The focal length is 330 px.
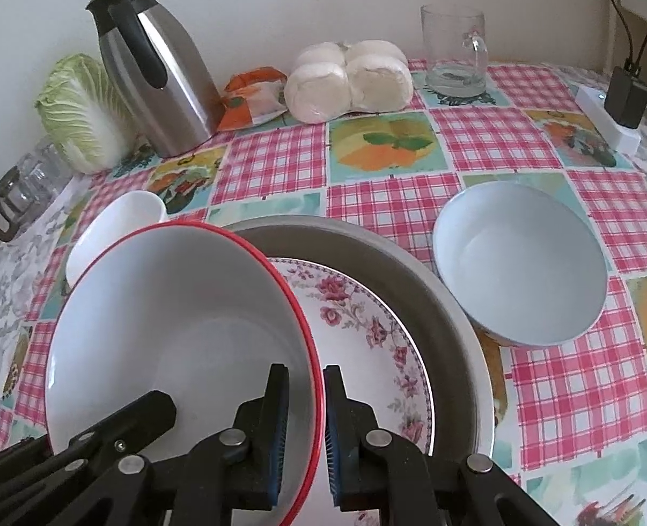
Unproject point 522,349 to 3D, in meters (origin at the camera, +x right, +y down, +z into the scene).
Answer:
(0.132, 0.054, 0.183)

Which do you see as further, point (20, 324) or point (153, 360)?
point (20, 324)

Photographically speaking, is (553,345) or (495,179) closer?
(553,345)

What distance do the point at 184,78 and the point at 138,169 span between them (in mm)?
163

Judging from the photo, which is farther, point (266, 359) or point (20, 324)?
point (20, 324)

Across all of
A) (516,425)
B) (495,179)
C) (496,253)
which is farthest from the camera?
(495,179)

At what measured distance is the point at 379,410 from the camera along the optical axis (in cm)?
15.0

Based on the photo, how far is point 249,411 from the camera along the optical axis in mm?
91

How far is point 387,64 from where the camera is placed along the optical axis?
1.018 feet

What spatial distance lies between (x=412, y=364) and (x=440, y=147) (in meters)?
0.243

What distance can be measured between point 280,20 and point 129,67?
25.9cm

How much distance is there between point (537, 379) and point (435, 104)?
33.1 centimetres

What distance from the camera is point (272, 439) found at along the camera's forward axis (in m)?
0.077

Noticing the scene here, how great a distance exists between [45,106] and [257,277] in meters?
0.496

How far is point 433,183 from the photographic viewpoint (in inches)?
11.08

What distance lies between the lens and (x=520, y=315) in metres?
0.171

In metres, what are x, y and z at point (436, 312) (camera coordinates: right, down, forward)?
(0.055, 0.023, 0.151)

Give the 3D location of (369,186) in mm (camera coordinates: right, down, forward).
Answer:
(43, -70, 294)

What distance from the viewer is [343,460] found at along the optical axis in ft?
0.226

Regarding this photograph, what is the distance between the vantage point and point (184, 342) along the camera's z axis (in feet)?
0.469

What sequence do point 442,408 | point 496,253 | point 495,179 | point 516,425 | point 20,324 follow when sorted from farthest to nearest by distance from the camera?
1. point 20,324
2. point 495,179
3. point 496,253
4. point 516,425
5. point 442,408

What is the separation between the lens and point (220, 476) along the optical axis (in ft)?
0.196

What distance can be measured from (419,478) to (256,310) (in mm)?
92
